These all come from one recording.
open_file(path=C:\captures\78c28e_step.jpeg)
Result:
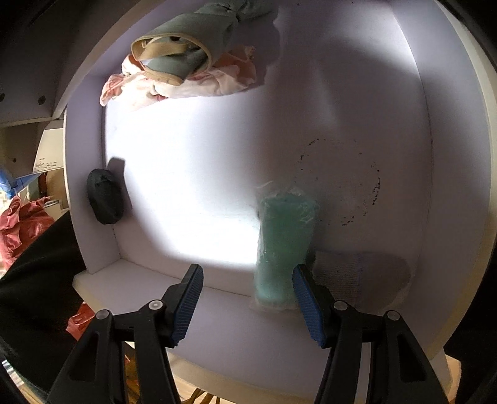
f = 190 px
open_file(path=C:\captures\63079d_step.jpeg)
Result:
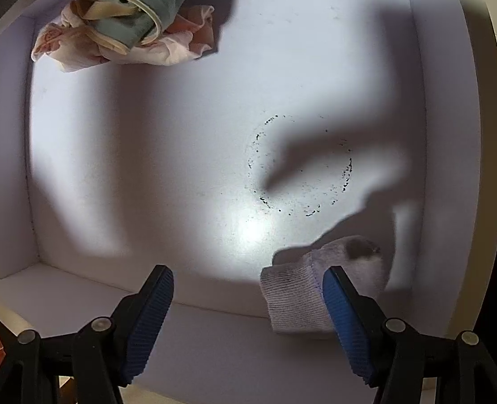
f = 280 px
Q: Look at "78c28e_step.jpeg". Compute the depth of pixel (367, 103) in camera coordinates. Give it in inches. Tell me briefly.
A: From the lens, pixel (367, 103) is about 5.5 inches away.
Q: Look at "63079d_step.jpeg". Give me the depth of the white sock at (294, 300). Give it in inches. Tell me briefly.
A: The camera is separated from the white sock at (294, 300) by 8.2 inches.
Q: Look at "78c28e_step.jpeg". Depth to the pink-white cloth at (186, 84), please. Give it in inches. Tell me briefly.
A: The camera sees the pink-white cloth at (186, 84) at a depth of 5.9 inches.
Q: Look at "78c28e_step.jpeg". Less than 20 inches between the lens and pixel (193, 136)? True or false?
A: true
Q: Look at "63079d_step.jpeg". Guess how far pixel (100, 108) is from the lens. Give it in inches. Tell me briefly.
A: Pixel (100, 108) has a depth from the camera of 11.1 inches.
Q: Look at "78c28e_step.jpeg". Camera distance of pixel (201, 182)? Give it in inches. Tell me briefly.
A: Along the camera's viewing axis, pixel (201, 182) is 9.0 inches out.
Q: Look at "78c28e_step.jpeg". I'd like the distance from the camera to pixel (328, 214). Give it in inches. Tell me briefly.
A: The distance from the camera to pixel (328, 214) is 7.4 inches.
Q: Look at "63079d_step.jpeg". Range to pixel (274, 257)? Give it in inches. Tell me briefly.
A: Pixel (274, 257) lies at roughly 10.3 inches from the camera.
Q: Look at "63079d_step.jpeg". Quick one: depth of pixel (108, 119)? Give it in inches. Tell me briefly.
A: Pixel (108, 119) has a depth from the camera of 11.1 inches.
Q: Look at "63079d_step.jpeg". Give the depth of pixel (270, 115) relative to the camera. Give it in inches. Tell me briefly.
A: The z-distance from the camera to pixel (270, 115) is 9.3 inches.
